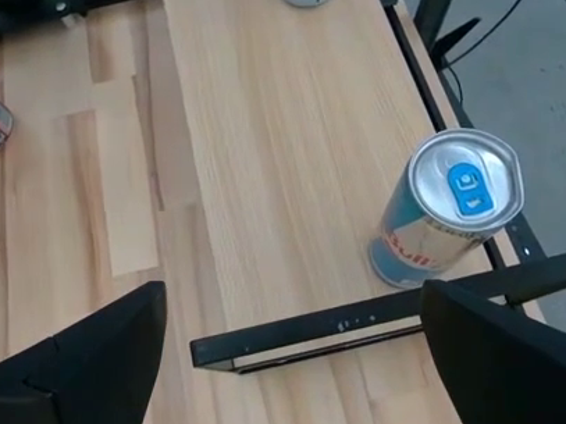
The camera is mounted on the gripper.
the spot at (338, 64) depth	39.8 cm
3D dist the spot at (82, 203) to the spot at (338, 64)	26.2 cm
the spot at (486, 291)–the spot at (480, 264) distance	14.9 cm
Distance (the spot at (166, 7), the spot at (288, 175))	21.3 cm
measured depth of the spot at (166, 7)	42.8 cm
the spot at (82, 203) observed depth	40.6 cm
